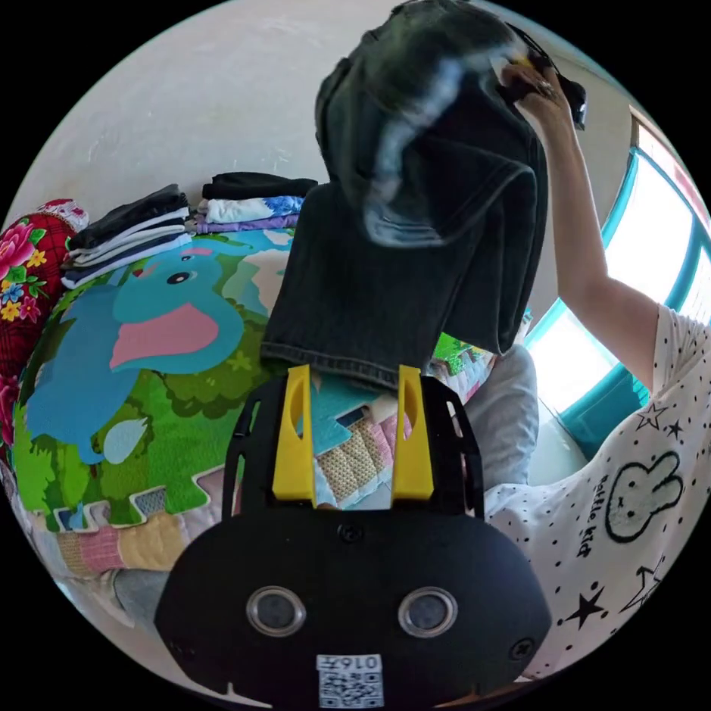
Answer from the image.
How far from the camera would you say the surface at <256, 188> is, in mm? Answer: 468 millimetres
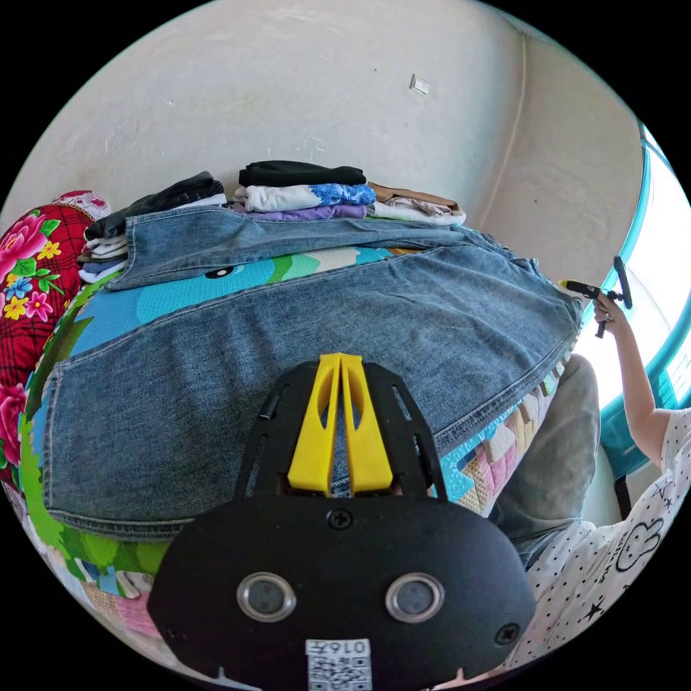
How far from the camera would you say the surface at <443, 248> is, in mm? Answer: 399 millimetres
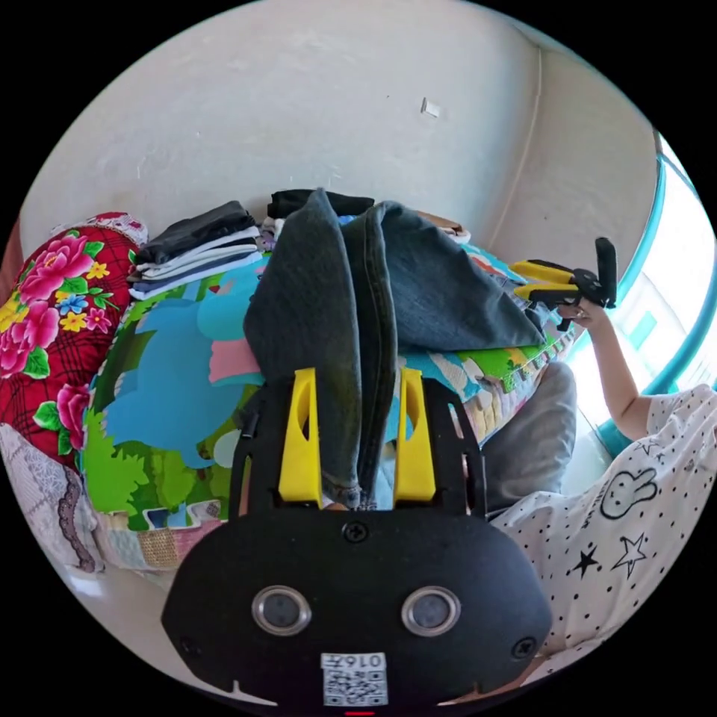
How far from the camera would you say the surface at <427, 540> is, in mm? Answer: 42 millimetres
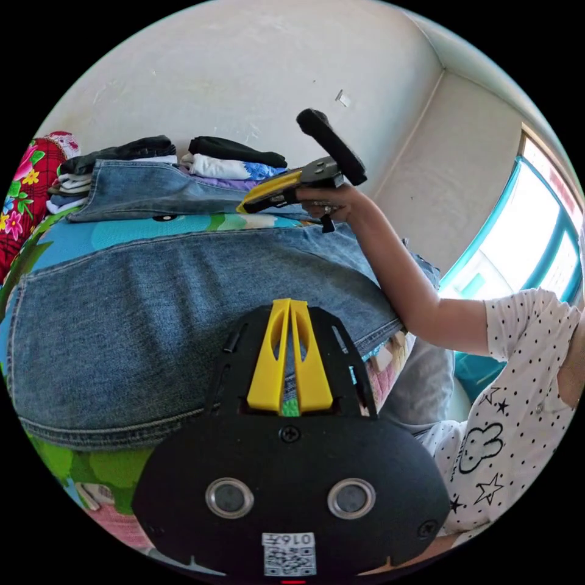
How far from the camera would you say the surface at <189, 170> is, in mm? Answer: 368 millimetres
